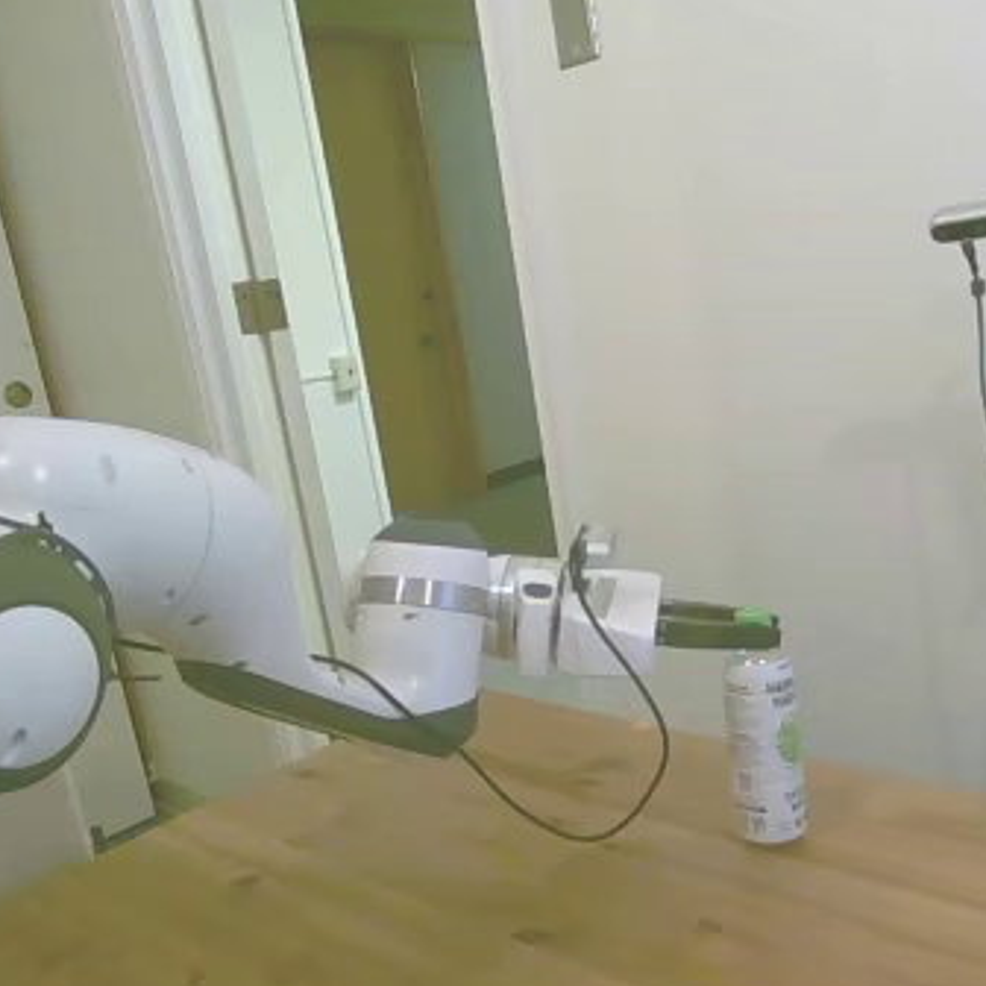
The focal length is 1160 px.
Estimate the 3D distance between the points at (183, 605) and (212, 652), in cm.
4.0
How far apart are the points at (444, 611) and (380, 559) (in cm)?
6.2
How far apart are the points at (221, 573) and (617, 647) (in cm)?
30.1
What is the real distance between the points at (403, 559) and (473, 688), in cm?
10.8
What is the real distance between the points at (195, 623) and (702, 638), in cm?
40.3
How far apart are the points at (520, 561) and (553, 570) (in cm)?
2.9
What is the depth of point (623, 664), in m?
0.864
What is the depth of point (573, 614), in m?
0.868
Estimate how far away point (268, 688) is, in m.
0.726
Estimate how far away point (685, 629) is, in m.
0.926
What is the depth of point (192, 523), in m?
0.653
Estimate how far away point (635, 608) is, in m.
0.920
